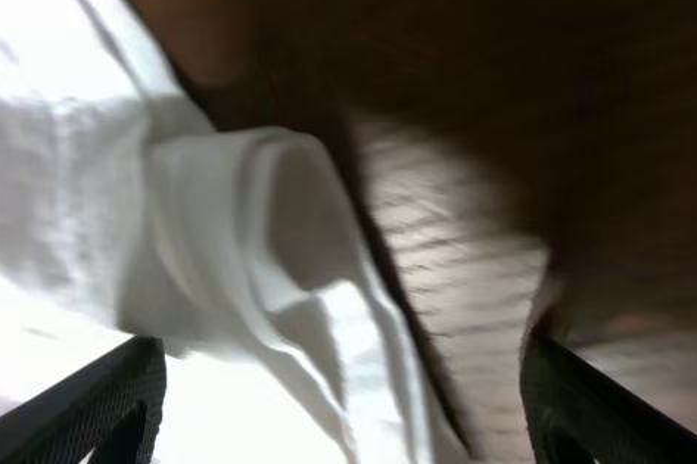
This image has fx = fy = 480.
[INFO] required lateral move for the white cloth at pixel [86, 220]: left
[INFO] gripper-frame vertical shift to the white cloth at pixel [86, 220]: up by 2 cm
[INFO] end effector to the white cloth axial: 3 cm
